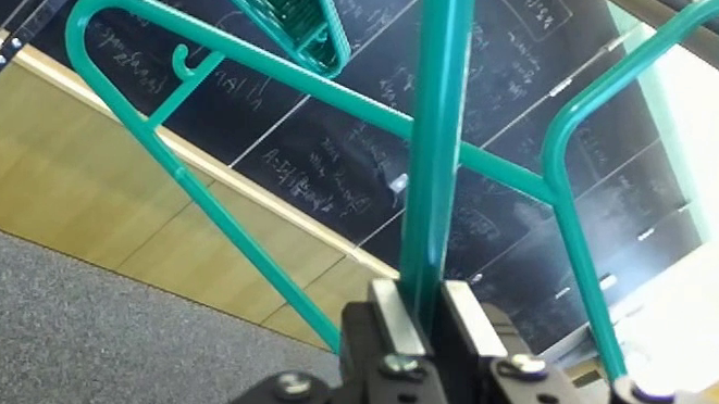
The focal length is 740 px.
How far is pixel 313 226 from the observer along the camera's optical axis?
3491 mm

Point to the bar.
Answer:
[438,88]

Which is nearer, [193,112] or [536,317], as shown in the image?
[193,112]

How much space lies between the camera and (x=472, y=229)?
4251 millimetres

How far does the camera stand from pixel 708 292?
690.7cm

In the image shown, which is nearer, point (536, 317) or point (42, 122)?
point (42, 122)

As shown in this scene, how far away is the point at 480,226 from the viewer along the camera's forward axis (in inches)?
168.06

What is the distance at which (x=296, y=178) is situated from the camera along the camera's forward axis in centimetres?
320.6

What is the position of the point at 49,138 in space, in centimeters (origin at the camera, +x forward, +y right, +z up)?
(240.2, -103.7, 21.4)

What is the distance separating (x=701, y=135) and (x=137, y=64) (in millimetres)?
3486

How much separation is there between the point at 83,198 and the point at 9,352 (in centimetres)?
67.9

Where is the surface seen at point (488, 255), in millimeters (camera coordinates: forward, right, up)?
(4586, 765, -330)

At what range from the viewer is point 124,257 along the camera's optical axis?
3029mm

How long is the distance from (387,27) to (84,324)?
1575 millimetres

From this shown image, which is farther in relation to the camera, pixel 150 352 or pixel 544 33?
pixel 544 33

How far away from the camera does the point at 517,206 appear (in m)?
4.288

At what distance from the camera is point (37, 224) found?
2.652 meters

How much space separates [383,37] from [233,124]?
651mm
